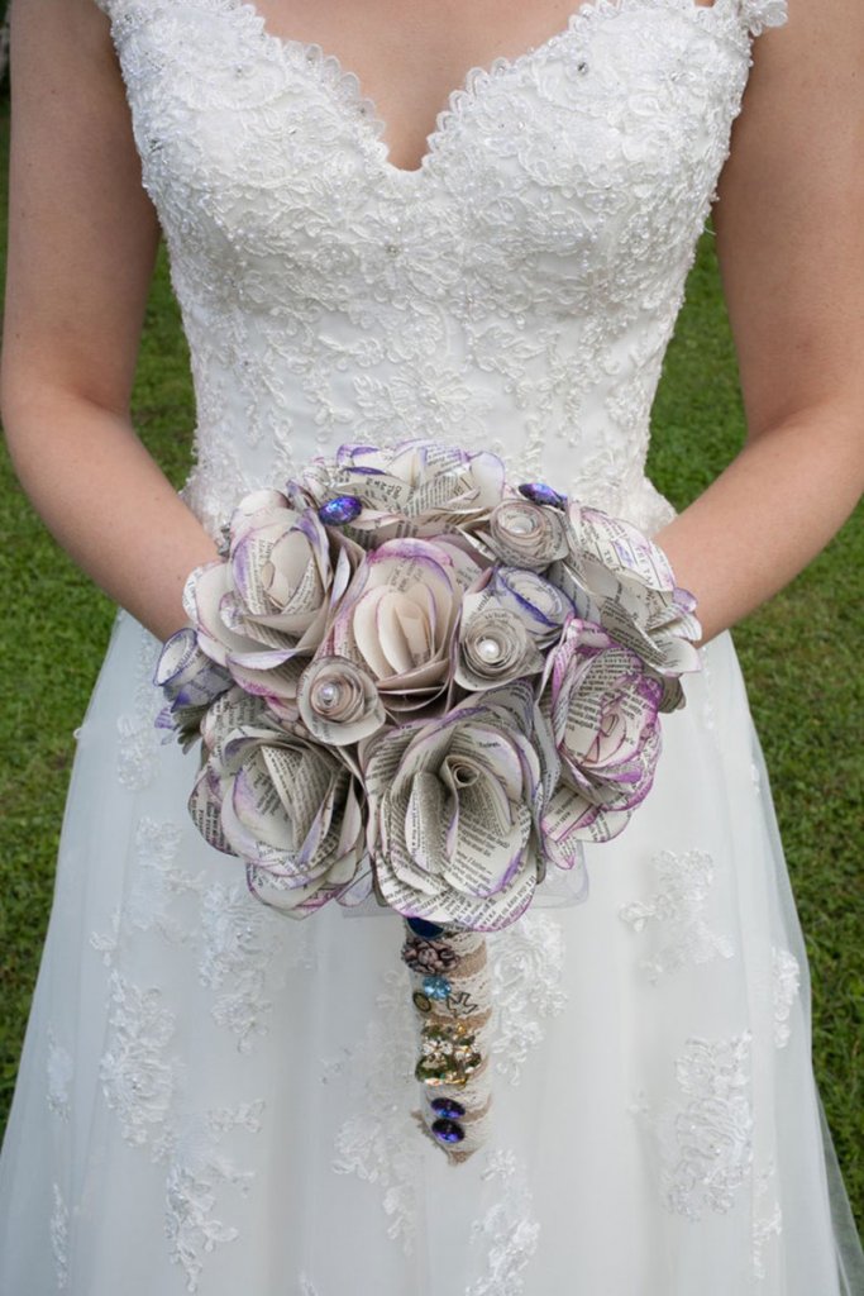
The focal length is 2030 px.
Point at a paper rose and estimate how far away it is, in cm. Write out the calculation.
Pixel: (597, 737)
Endpoints: (563, 863), (602, 630)
Span in pixels = √((602 - 563)² + (863 - 630)²) = 236 px
Real span ≈ 12.1 cm
Distance = focal length · real span / span in pixels = 2030 · 12.1 / 236 = 104.1 cm
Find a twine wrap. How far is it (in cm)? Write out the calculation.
Pixel: (450, 1034)
Endpoints: (443, 928), (459, 1162)
Span in pixels = √((459 - 443)² + (1162 - 928)²) = 235 px
Real span ≈ 13.5 cm
Distance = focal length · real span / span in pixels = 2030 · 13.5 / 235 = 116.6 cm
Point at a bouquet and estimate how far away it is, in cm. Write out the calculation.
Pixel: (426, 710)
Endpoints: (421, 441), (452, 1156)
Span in pixels = √((452 - 421)² + (1156 - 441)²) = 716 px
Real span ≈ 36.4 cm
Distance = focal length · real span / span in pixels = 2030 · 36.4 / 716 = 103.2 cm
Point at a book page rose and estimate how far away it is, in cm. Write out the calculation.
Pixel: (456, 811)
Endpoints: (443, 920), (472, 700)
Span in pixels = √((472 - 443)² + (920 - 700)²) = 222 px
Real span ≈ 11.1 cm
Distance = focal length · real span / span in pixels = 2030 · 11.1 / 222 = 101.5 cm
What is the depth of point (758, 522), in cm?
128.9
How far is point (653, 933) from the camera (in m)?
1.373
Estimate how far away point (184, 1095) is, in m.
1.370
